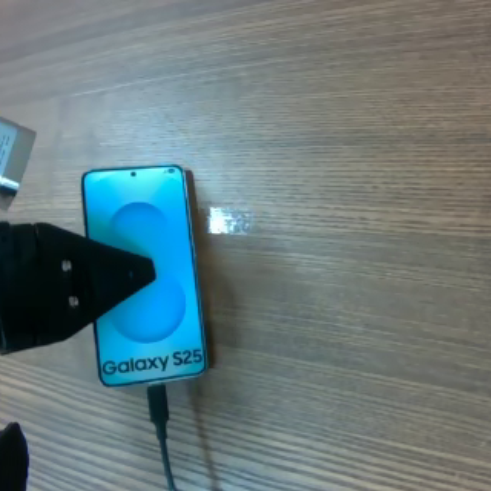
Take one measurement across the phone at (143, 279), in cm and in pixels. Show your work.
Physical size: about 14.0 cm
Endpoints: (130, 167), (155, 381)
Apparent size = sqrt((155 - 130)^2 + (381 - 167)^2) = 215 px
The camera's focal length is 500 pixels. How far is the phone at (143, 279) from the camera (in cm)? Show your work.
Depth = focal length * physical size / apparent size = 500 * 14.0 / 215 = 32.6 cm
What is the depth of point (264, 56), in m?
0.333
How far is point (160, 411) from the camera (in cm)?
33.5
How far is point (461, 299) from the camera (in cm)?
26.9
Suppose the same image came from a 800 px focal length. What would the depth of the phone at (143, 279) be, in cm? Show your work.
Depth = focal length * physical size / apparent size = 800 * 14.0 / 215 = 52.1 cm
